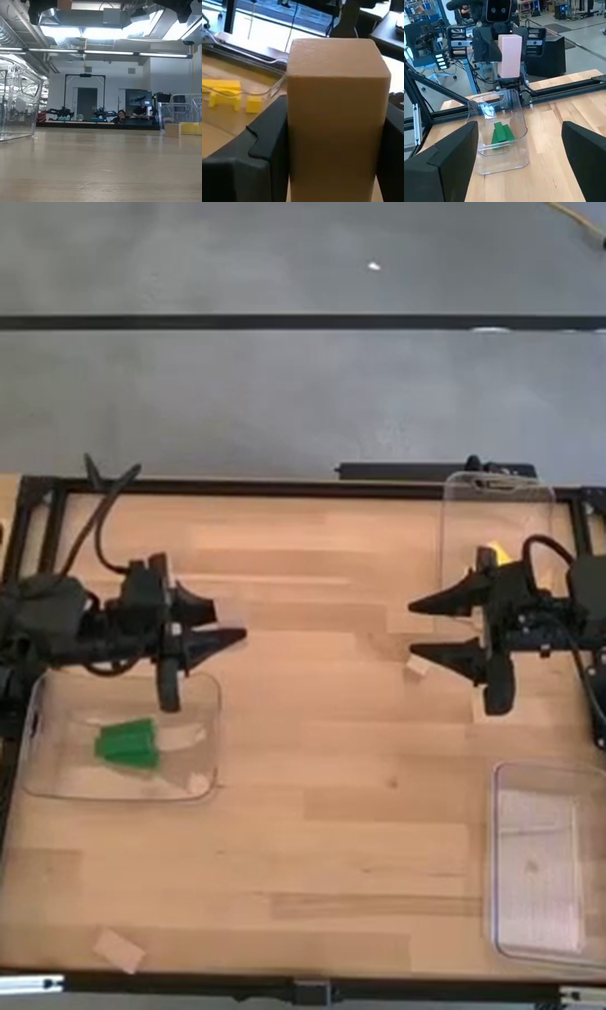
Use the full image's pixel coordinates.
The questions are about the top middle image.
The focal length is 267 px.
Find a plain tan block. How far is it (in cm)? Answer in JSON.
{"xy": [334, 111], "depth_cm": 7.8}
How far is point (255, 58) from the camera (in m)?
0.76
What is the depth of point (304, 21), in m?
3.47
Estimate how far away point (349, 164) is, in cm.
8.6
